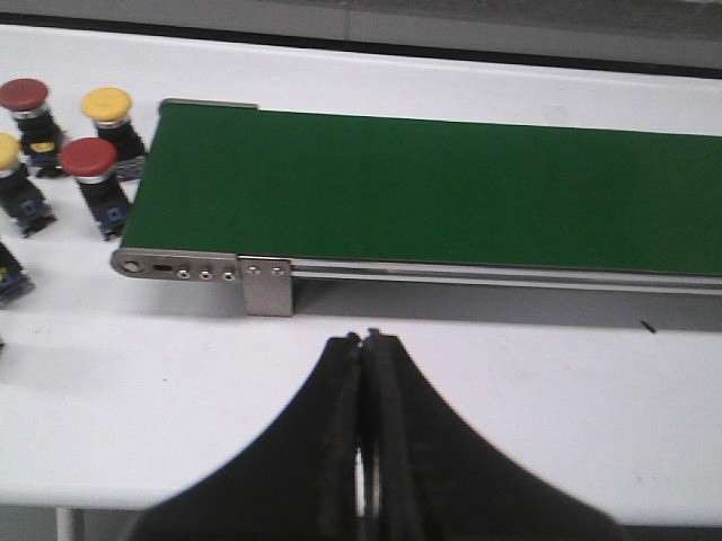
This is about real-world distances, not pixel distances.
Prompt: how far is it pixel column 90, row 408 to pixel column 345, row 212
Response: Approximately 8 inches

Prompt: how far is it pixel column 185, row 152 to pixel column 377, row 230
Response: Approximately 6 inches

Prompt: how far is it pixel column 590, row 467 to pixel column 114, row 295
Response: Approximately 14 inches

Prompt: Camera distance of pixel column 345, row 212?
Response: Approximately 15 inches

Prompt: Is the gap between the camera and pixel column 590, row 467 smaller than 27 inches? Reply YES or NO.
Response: YES

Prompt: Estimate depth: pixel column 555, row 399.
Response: Approximately 15 inches

